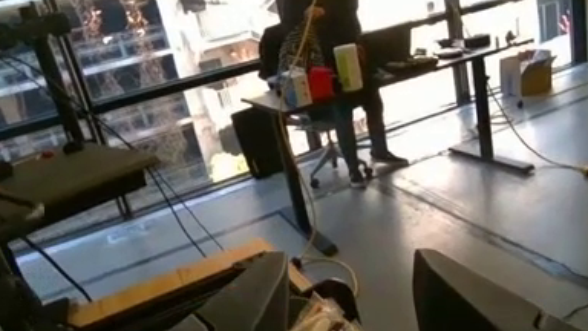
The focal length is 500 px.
(1) If I'm looking through this camera, how far away is the spot at (103, 37)? No need to be exact. Spell it out.
Solution: Three hundred forty-eight centimetres.
(2) I'd like the distance from the camera to the spot at (530, 252). No need to be exact. Spell it out.
Solution: Two hundred eighteen centimetres.
(3) Tell me if the spot at (55, 134) is nearer to the camera than 210 centimetres. (Y/N)
Solution: N.
